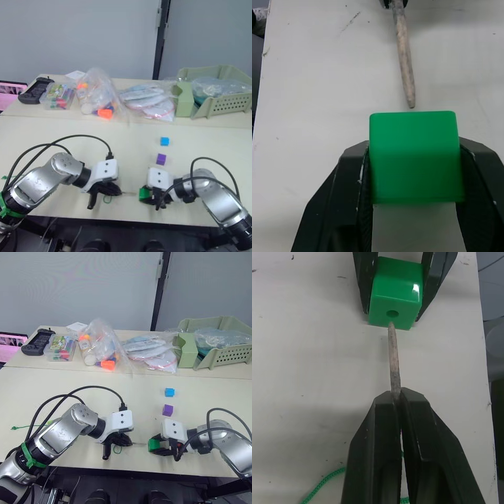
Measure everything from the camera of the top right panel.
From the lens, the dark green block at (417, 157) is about 77 mm away.
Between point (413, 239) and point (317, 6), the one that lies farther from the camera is point (317, 6).
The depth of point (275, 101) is 118 mm.
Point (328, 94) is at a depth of 118 mm.
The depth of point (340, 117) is 113 mm.
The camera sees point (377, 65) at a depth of 121 mm.
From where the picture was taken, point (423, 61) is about 120 mm away.
